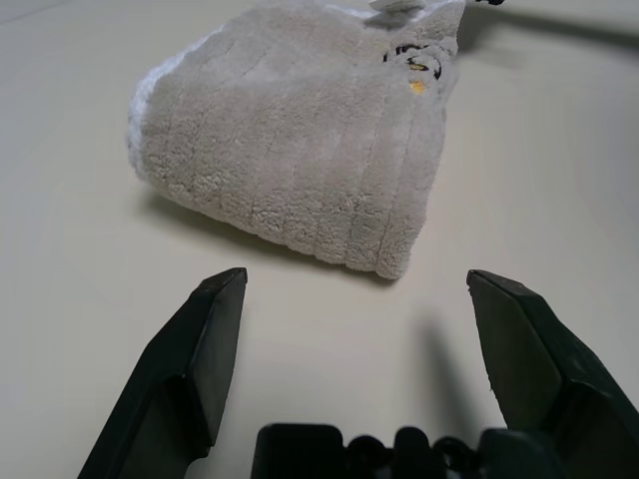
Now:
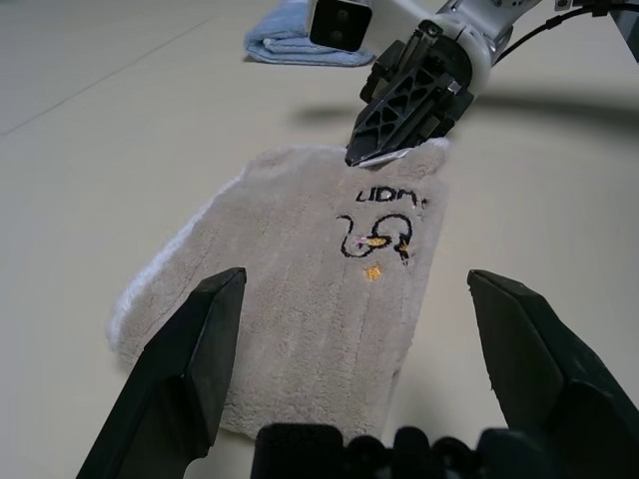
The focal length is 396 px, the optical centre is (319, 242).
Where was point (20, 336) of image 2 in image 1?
[36, 161]
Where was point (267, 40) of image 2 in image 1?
out of view
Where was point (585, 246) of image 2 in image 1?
[607, 134]
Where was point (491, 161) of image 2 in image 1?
[518, 64]
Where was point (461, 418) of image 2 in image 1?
[478, 248]
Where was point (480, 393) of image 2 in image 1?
[497, 232]
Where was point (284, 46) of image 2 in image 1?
out of view
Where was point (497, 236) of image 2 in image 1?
[520, 120]
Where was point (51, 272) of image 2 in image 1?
[68, 116]
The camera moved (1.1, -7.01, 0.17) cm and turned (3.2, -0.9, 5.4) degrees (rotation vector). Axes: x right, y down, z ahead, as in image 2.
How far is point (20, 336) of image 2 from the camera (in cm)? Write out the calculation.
Same point in image 1: (36, 161)
Lens distortion: small
With the camera's turn undone = (36, 161) rotated by (-3.2, 0.9, -5.4) degrees = (42, 211)
Parallax in y = 211 - 336 = -125 px
Pixels from centre = 211 - 242 = -31 px
Depth = (focal length × move down - pixels from centre × move ahead) / parallax = (396 × (-7.01) - (-31) × 0.17) / (-125) = (-2775.96 - (-5.27)) / (-125) = -2770.69 / (-125) = 22.2 cm
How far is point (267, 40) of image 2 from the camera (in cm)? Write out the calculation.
Same point in image 1: out of view, so can't triangulate
Depth ≈ 47.5 cm
